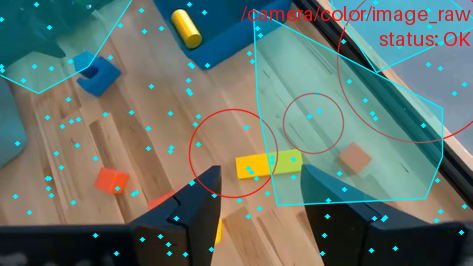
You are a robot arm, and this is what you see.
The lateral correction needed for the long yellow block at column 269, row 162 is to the right.
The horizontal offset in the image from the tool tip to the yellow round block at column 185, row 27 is 10.1 cm left.
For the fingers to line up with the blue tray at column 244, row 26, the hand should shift 0.7 cm left.
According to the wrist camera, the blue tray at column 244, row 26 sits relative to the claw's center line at 7.8 cm up.
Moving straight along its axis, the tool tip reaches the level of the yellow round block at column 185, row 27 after 32.9 cm.
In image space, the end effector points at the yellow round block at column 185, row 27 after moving up.
